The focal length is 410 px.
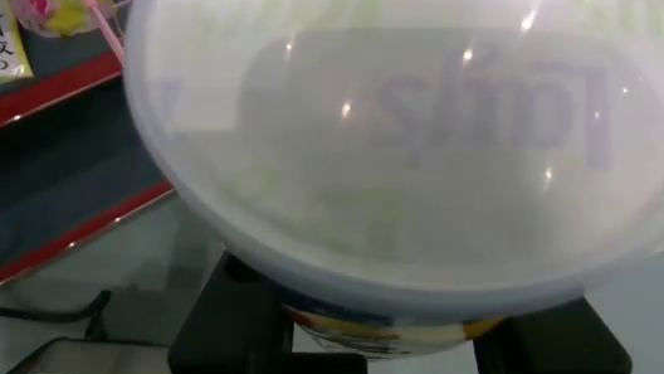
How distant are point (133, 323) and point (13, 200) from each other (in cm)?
40.3

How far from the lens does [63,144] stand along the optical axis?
1.03 meters

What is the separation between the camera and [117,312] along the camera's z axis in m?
1.04

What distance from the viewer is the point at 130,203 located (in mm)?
1037

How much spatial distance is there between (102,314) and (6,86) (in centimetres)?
60.7

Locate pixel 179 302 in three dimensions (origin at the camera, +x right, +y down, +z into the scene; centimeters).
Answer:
(-38.9, 29.4, 106.4)

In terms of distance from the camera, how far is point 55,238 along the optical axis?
982 millimetres

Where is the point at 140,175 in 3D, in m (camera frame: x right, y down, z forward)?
(-0.476, -0.028, 1.032)

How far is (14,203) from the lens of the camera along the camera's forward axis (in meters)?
0.98

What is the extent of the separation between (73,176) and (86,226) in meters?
0.12

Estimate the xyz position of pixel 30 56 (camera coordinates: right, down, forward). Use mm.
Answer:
(-495, -215, 682)

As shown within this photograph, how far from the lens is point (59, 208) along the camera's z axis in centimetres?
99.4

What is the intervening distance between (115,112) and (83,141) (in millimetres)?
103

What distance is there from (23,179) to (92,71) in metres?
0.47

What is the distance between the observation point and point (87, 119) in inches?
41.55

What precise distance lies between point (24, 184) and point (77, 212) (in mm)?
142

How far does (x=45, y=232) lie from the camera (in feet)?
3.21

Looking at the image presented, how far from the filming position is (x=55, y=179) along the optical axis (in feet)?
3.31
